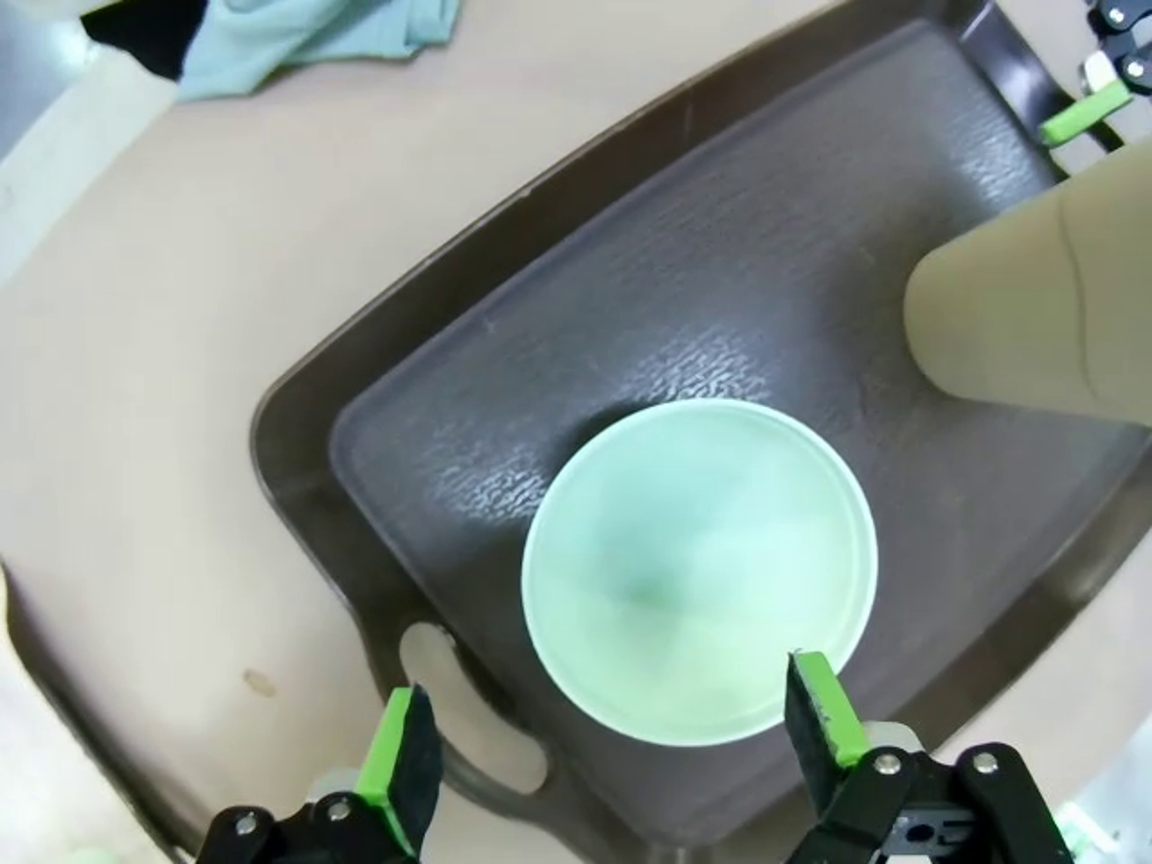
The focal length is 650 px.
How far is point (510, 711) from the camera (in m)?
0.252
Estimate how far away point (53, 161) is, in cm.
20.6
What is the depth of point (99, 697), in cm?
22.8
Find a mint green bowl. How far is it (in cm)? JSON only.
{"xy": [701, 567], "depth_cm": 22.3}
